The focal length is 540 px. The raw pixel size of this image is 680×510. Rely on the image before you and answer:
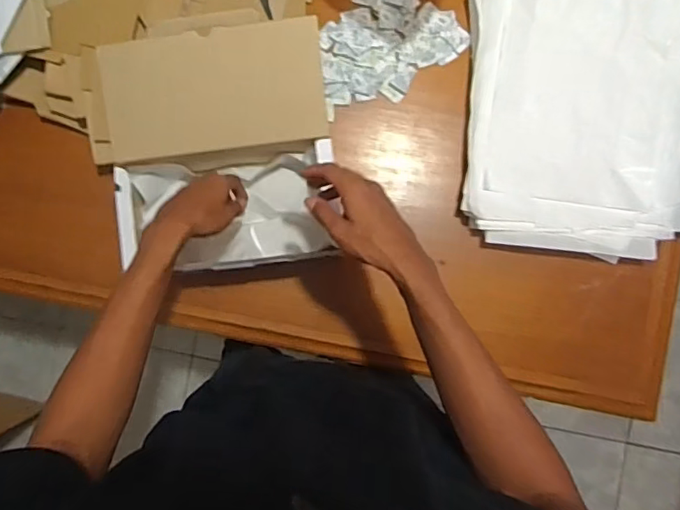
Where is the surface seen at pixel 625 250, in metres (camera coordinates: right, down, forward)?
(0.368, -0.006, 0.747)

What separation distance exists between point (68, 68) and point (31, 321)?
1.091 metres

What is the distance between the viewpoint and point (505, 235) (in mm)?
740

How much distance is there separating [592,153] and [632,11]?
19.3 centimetres

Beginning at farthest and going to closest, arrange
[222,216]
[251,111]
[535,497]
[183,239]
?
1. [251,111]
2. [222,216]
3. [183,239]
4. [535,497]

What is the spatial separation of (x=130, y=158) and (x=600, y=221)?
614 millimetres

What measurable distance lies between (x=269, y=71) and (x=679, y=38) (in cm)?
53.9

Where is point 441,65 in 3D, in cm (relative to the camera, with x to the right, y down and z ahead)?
(13.9, -26.7, 77.0)

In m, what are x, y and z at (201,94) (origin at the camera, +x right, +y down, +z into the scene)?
(-0.174, -0.200, 0.651)

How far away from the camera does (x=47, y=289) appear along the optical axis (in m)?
0.760

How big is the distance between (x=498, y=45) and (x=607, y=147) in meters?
0.199

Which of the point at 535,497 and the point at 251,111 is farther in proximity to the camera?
the point at 251,111

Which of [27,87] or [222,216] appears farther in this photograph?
[27,87]

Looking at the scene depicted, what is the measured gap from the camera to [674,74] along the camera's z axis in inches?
29.36

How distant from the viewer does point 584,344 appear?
75.8cm

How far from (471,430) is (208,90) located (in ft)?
1.580

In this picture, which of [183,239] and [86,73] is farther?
[86,73]

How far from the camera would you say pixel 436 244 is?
0.762 m

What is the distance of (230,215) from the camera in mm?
610

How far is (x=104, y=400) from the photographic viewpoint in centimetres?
44.2

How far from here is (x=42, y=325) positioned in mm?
1527

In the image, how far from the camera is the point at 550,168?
2.479 ft

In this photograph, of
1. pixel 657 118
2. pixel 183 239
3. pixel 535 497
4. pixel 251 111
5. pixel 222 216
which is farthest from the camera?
pixel 657 118
